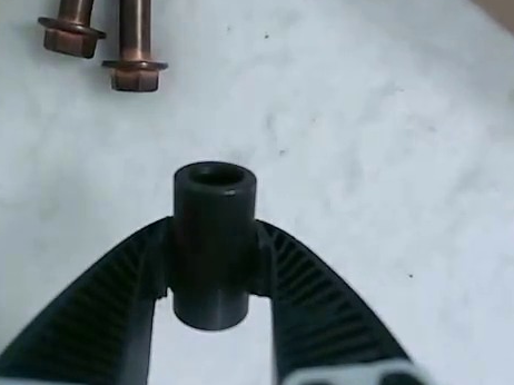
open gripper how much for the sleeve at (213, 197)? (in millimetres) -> 22
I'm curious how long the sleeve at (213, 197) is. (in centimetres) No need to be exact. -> 4
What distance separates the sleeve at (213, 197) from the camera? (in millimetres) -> 111
